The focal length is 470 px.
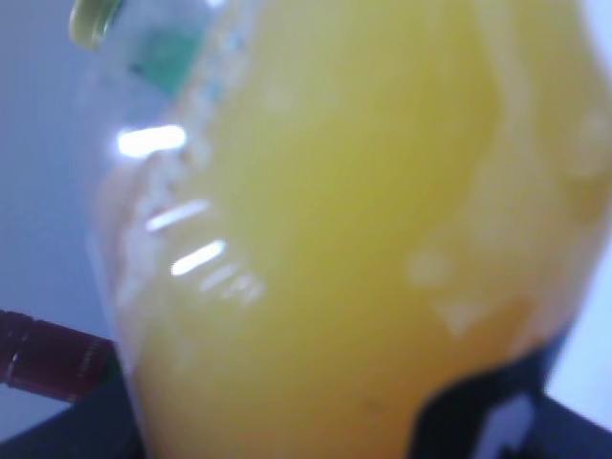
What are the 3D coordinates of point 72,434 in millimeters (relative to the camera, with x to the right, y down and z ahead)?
(-33, 30, 66)

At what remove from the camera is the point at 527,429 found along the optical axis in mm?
68

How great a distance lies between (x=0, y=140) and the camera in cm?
24.5

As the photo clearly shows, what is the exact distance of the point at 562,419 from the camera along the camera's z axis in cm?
7.1

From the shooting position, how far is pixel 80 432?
0.217ft

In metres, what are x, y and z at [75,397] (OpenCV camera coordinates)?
(-0.097, 0.075, 0.197)

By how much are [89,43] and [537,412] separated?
0.22 metres

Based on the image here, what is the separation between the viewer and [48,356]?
0.20 meters

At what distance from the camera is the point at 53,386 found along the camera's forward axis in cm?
19.5

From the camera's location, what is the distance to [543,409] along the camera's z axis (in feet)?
0.24

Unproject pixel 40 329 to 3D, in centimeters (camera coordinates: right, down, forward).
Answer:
(-11.6, 4.9, 20.5)

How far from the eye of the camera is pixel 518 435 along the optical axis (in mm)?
67

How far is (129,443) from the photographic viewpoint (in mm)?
64
